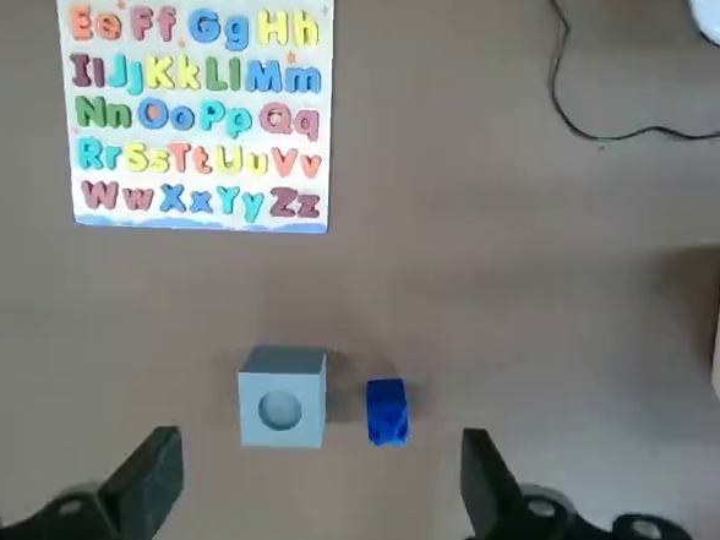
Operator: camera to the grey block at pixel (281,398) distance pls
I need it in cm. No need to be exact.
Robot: The range from the camera to the grey block at pixel (281,398) is 53 cm.
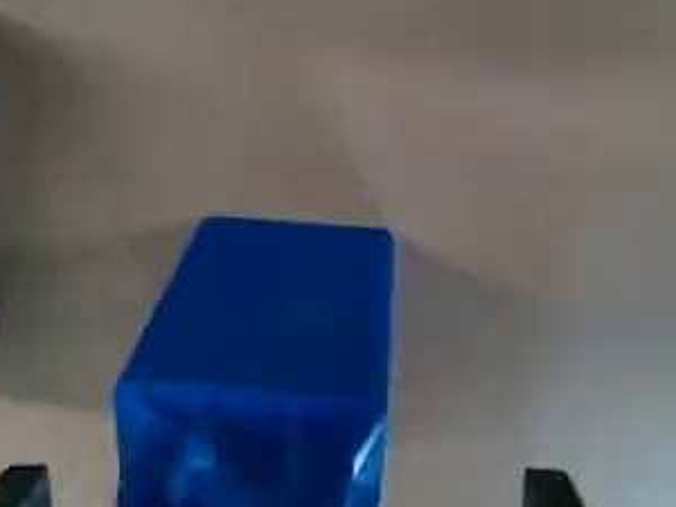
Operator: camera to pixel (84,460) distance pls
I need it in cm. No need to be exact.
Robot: The range from the camera to pixel (84,460) is 23 cm.
